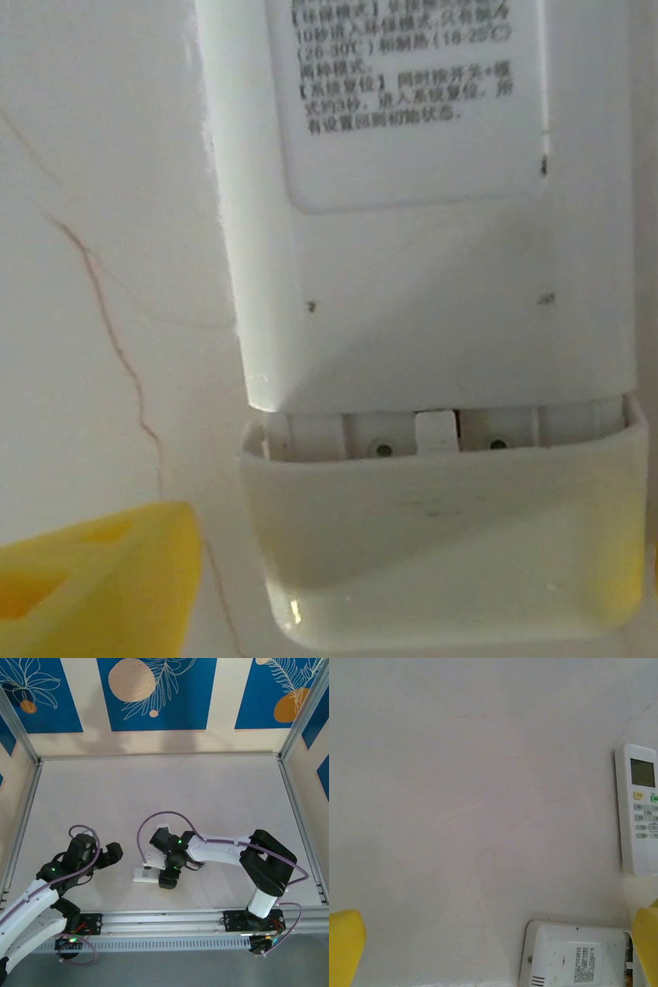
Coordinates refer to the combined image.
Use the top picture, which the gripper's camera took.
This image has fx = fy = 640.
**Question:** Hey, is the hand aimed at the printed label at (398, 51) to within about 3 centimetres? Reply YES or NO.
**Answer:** NO.

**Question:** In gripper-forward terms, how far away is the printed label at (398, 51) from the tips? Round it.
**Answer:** 1 centimetre.

